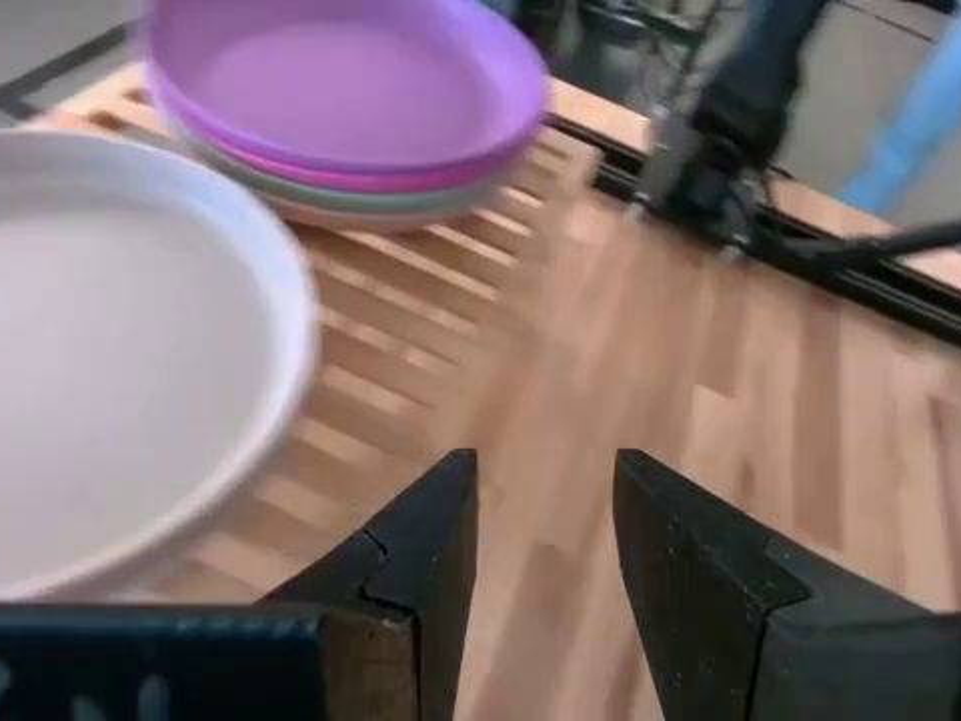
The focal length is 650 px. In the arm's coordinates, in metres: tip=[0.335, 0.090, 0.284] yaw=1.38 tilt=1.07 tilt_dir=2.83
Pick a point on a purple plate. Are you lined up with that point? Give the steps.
Purple plate: at (355, 87)
Going straight down, the gripper lands at: (440, 685)
Offset right in the picture: about -0.067 m
Offset up in the picture: about 0.271 m
Picture right, in the arm's axes = (cos(yaw), sin(yaw)) = (cos(1.38), sin(1.38)) = (0.190, 0.982)
Picture up, in the arm's axes = (-sin(yaw), cos(yaw)) = (-0.982, 0.190)
Move = offset right * picture right + offset up * picture up = -0.067 * (0.190, 0.982) + 0.271 * (-0.982, 0.190) = (-0.279, -0.014) m
New position = tip + move = (0.335, 0.090) + (-0.279, -0.014) = (0.056, 0.076) m
Length of the move = sqrt((-0.279)^2 + (-0.014)^2) = 0.279 m
Lined up (within 0.02 m)? 0.279 >= 0.02, so no
